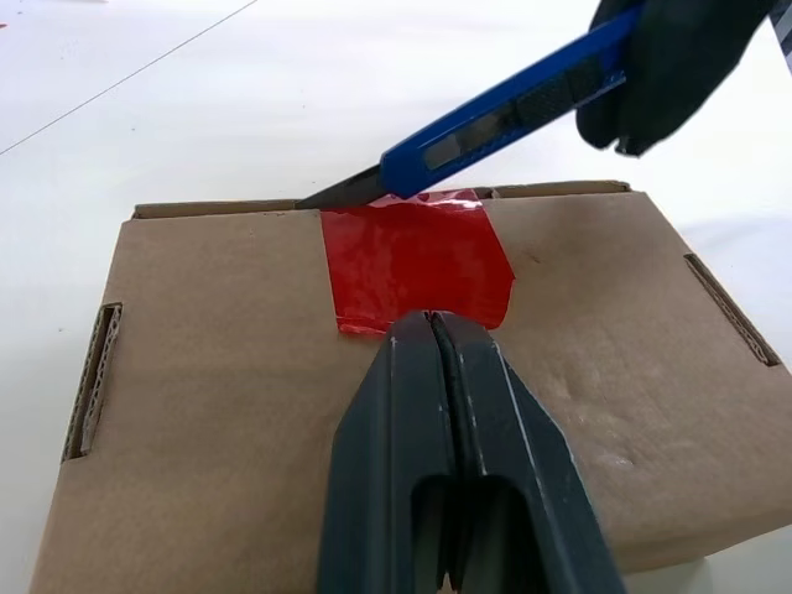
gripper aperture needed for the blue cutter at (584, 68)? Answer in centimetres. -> 1.6 cm
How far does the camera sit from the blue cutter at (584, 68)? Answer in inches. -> Close to 5.1 in.
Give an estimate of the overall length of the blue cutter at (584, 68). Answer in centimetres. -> I'd put the blue cutter at (584, 68) at 8.6 cm.
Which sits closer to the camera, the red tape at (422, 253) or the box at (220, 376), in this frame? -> The box is the nearer one.
